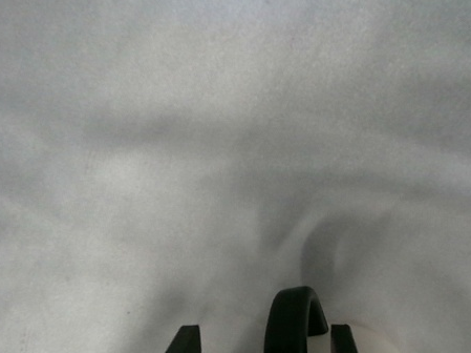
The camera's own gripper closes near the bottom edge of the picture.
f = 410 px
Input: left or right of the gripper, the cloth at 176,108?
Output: left
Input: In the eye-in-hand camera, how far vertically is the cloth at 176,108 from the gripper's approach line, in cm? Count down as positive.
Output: -9.4
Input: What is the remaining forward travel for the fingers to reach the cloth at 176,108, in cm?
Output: 1.7
